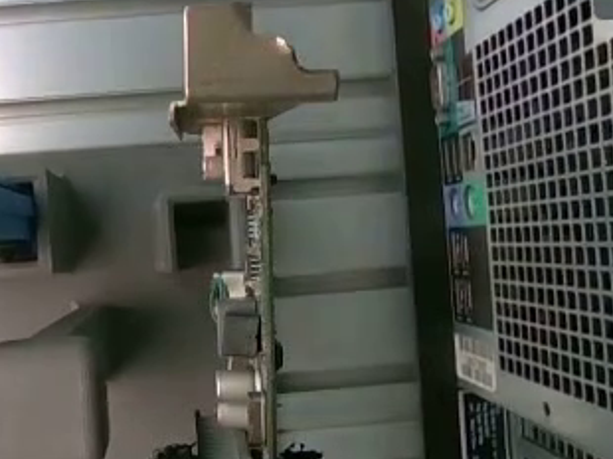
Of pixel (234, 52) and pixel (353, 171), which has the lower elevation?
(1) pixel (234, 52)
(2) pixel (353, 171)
2
